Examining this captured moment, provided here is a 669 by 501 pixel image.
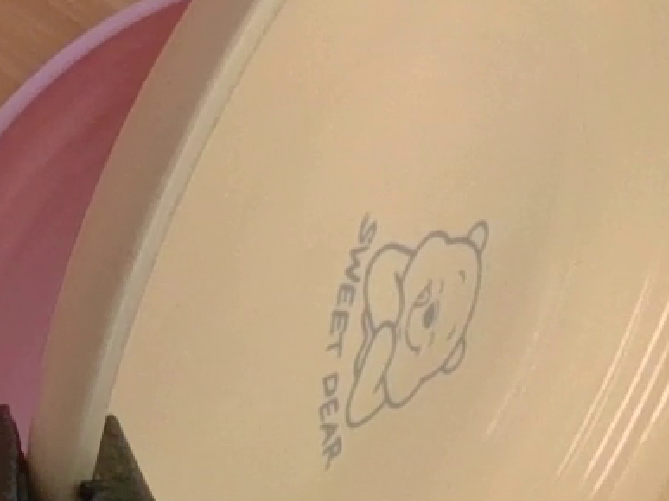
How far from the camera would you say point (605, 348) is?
22.9cm

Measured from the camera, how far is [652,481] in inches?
9.24

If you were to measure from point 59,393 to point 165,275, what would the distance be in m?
0.031

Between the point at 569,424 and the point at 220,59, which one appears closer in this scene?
the point at 220,59

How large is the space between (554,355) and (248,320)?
8.3 centimetres

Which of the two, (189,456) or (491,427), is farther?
(491,427)

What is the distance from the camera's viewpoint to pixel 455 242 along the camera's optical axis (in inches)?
7.63

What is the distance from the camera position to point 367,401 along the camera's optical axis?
0.614 feet

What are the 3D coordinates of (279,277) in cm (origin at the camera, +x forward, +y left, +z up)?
(16.0, 0.8, -0.4)

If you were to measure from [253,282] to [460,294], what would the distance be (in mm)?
54

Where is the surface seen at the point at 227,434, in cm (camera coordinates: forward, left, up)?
(15.9, 1.5, -2.6)

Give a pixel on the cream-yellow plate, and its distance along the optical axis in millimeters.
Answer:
(477, 161), 191 millimeters

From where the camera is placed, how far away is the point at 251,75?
14.2 centimetres

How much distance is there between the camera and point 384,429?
19.3 centimetres

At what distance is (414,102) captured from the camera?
6.84 inches

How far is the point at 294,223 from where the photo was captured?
16.0 centimetres

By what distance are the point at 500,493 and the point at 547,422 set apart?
1.6cm

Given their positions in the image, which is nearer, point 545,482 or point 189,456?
point 189,456
